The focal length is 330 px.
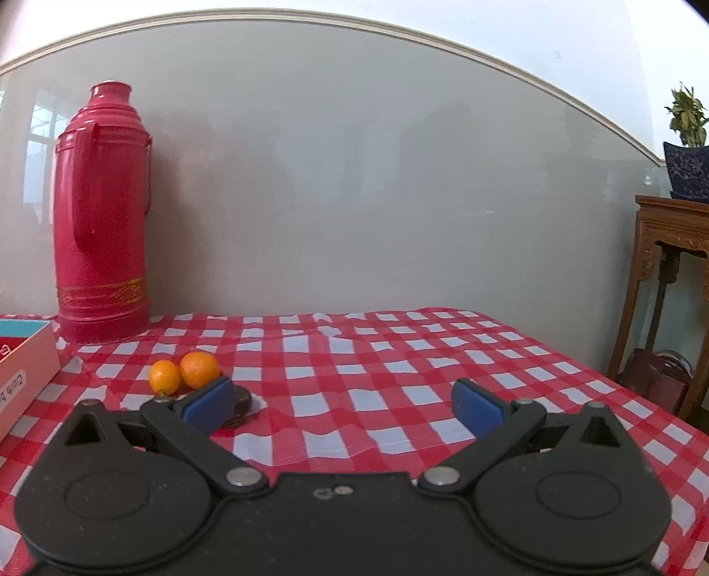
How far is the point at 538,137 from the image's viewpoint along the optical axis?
631mm

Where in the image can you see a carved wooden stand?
(673, 275)

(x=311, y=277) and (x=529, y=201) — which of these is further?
(x=529, y=201)

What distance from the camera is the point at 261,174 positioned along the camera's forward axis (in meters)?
0.508

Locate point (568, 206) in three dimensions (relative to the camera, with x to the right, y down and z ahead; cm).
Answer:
(52.9, -20.5, 68.9)

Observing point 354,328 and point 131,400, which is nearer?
point 131,400

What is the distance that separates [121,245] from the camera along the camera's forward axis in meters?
0.360

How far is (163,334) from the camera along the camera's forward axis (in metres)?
0.404

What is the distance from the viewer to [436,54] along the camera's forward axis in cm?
53.6

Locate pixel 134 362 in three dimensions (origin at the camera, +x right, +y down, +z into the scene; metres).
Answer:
(-0.252, 0.083, 0.316)

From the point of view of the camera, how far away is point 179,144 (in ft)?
1.509

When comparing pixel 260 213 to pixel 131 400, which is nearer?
pixel 131 400

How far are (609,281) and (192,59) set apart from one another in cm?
115.8

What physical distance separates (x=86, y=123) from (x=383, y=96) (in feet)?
1.560

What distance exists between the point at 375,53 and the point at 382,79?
57 millimetres

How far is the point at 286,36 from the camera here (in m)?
0.463

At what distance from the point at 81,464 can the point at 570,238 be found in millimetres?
910

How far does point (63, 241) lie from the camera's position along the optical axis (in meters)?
0.307
